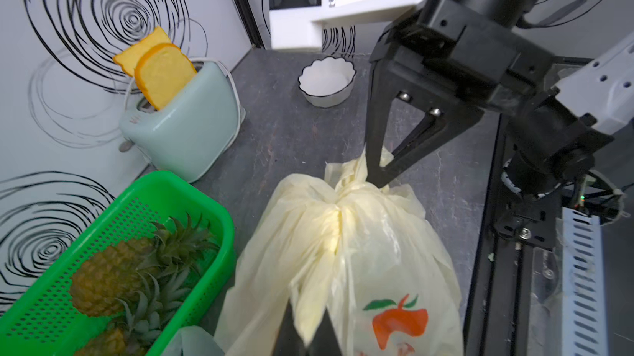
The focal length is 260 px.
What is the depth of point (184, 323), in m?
0.347
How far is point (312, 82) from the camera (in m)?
0.636
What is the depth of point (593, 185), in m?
0.380
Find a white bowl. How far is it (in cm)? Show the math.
Position in the image: (328, 77)
Edge pixels: (300, 90), (355, 75)
Size in the image = sqrt((355 - 300)^2 + (90 - 75)^2) = 57 px
Actual size ≈ 13.5 cm
Distance from the camera = focal length * actual size / size in the image = 260 * 13.5 / 57 = 61.6 cm
